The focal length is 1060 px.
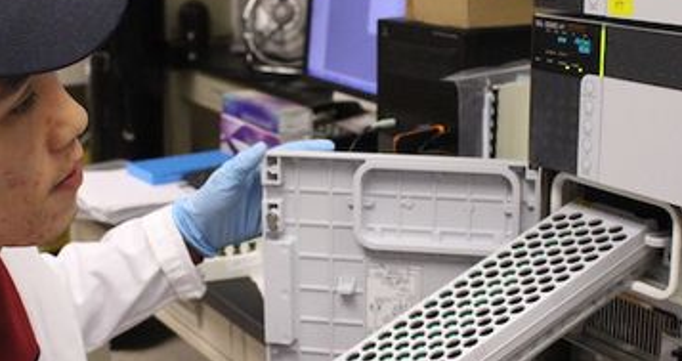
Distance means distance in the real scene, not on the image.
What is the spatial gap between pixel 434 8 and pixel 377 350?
69 cm

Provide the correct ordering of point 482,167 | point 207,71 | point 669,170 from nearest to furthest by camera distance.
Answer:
point 669,170 < point 482,167 < point 207,71

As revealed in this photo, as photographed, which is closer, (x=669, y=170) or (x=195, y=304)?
(x=669, y=170)

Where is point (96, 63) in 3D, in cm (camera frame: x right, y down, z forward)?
(-74, -35, 316)

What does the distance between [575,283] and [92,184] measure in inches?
52.6

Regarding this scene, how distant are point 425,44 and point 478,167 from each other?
423 millimetres

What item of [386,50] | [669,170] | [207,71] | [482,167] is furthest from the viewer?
[207,71]

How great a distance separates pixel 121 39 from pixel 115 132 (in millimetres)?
289

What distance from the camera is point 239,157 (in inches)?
57.3

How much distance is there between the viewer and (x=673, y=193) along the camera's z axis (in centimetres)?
104

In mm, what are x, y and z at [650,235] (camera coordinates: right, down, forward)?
(321, 57, 1112)

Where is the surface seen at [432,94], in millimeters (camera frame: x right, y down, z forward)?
(136, -127, 1574)

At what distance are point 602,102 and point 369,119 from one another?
1.18 m

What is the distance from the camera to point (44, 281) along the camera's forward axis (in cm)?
129

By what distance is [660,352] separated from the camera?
3.70 feet

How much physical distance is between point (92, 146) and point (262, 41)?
75cm

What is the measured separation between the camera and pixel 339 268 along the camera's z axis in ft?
4.34

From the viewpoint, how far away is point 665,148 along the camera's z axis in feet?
3.41

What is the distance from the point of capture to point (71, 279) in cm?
139

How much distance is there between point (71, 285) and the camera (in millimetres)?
1388

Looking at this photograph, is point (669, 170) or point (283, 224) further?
point (283, 224)

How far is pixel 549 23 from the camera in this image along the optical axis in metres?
1.15
